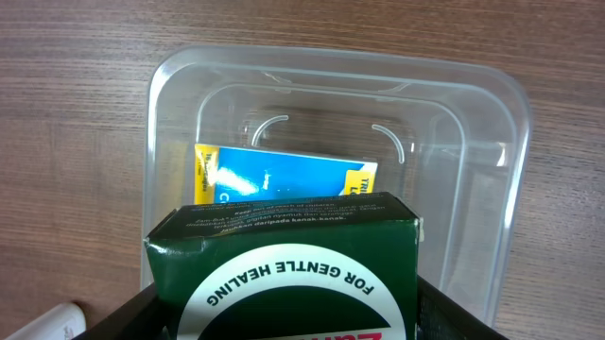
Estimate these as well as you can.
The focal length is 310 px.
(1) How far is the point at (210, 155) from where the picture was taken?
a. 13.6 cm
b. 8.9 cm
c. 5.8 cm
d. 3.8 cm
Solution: a
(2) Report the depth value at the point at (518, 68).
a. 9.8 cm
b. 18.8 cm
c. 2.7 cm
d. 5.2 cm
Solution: b
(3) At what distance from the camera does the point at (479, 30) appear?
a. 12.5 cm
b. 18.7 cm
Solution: b
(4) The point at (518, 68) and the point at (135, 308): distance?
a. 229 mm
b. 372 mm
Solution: a
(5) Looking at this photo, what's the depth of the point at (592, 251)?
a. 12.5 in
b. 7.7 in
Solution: b
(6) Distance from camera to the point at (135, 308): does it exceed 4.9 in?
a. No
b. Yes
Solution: a
